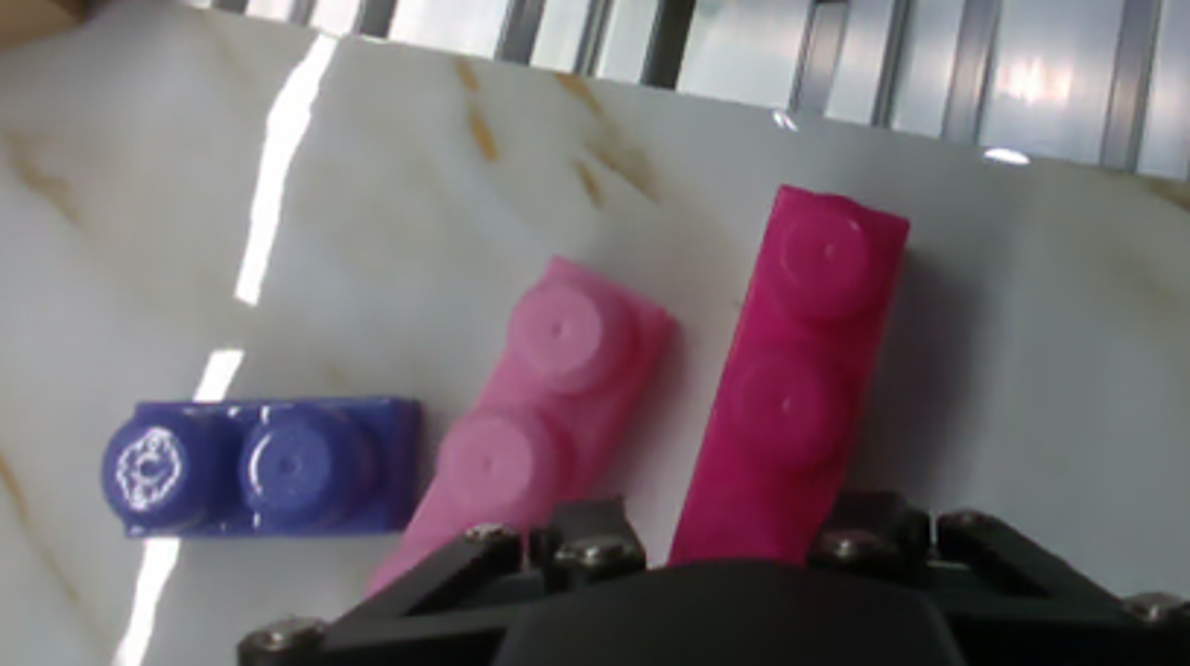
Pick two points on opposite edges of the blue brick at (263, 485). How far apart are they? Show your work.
Actual size ≈ 3.0 cm
Edges: (263, 401), (263, 536)
Size in pixels = 536 - 401 = 135 px
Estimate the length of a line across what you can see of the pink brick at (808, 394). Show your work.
Actual size ≈ 3.0 cm
Edges: (726, 371), (861, 410)
Size in pixels = sqrt((861 - 726)^2 + (410 - 371)^2) = 141 px
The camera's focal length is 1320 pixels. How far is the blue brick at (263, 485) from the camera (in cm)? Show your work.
Distance = focal length * actual size / size in pixels = 1320 * 3.0 / 135 = 29.3 cm
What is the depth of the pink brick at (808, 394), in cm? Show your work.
Distance = focal length * actual size / size in pixels = 1320 * 3.0 / 141 = 28.1 cm
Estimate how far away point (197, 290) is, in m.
0.34
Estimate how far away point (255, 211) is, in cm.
34.4
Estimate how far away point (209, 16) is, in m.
0.36
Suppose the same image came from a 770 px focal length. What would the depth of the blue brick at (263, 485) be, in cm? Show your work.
Distance = focal length * actual size / size in pixels = 770 * 3.0 / 135 = 17.1 cm
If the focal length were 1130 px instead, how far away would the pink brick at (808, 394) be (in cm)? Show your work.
Distance = focal length * actual size / size in pixels = 1130 * 3.0 / 141 = 24.0 cm
